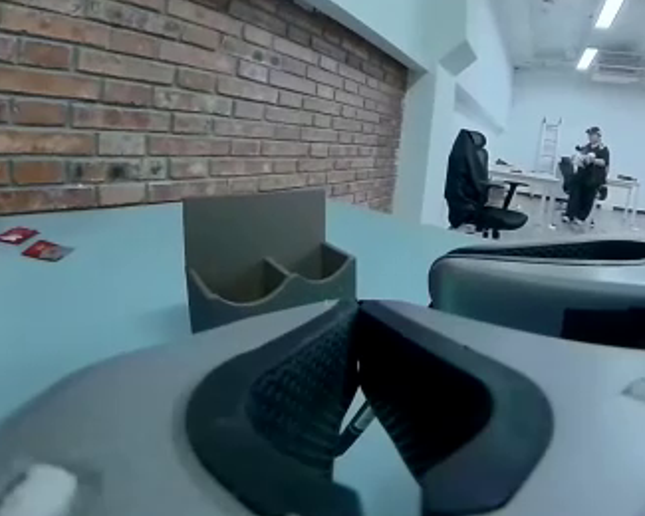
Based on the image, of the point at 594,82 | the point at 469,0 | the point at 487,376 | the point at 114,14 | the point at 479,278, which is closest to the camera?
the point at 487,376

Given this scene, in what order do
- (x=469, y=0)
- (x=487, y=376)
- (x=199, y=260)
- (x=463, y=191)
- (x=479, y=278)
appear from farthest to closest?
(x=463, y=191) → (x=469, y=0) → (x=199, y=260) → (x=479, y=278) → (x=487, y=376)

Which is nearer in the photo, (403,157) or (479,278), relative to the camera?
(479,278)

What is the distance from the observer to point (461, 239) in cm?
71.7

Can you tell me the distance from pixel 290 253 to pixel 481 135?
267.2 cm

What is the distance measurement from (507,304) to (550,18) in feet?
16.013

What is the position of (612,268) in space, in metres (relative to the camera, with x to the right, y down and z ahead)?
(0.079, 0.009, 0.065)

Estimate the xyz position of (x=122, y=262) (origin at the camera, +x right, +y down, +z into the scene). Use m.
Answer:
(-0.299, 0.022, 0.423)

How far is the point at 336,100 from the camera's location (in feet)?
3.573

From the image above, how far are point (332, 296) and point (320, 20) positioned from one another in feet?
3.440

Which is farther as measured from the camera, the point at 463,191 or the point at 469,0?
the point at 463,191

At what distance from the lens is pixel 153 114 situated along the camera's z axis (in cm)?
60.5

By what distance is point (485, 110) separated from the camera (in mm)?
2755

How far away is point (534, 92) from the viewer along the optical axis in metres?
3.807

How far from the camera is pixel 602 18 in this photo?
2.017m

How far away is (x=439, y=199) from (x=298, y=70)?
1.389 metres

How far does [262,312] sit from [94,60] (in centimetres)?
64.1

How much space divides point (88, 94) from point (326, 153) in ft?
2.838

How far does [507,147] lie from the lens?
4384 millimetres

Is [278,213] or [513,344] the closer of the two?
[513,344]

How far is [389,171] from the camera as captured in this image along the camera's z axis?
1672 millimetres

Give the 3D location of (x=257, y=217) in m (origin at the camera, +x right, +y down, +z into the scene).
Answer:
(-0.061, -0.036, 0.275)

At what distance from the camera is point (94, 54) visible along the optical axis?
0.446 meters
